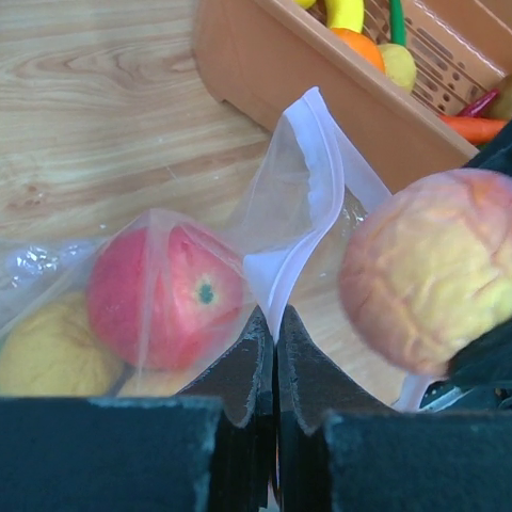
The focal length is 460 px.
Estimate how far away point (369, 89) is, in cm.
31.0
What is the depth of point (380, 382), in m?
0.430
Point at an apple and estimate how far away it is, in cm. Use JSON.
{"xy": [166, 277], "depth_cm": 22.6}
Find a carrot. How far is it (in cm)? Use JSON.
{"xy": [477, 128], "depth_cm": 42.9}
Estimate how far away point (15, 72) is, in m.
0.359
